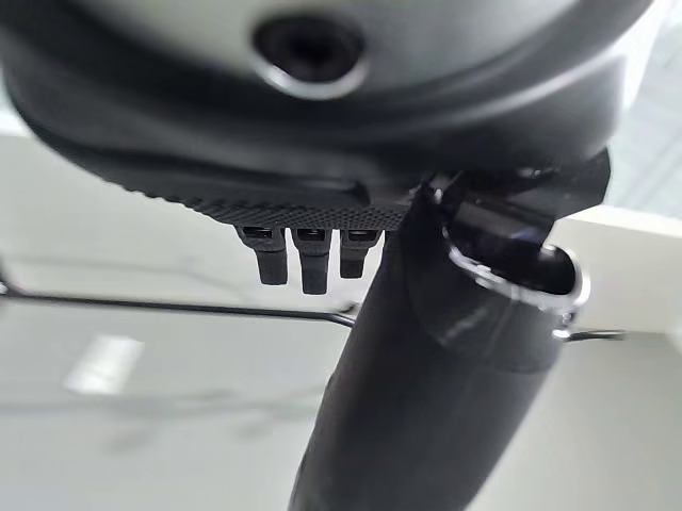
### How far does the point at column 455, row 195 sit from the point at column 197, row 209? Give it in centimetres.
5.9 cm

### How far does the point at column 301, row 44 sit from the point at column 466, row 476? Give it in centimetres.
9.3 cm

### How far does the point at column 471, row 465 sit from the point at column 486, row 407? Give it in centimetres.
1.9 cm

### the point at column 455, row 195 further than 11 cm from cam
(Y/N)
N

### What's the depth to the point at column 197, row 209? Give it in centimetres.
7.7 cm

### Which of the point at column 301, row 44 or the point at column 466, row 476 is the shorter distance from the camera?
the point at column 301, row 44

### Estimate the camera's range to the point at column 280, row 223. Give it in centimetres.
8.7 cm

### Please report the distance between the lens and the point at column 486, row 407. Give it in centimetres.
6.8 cm

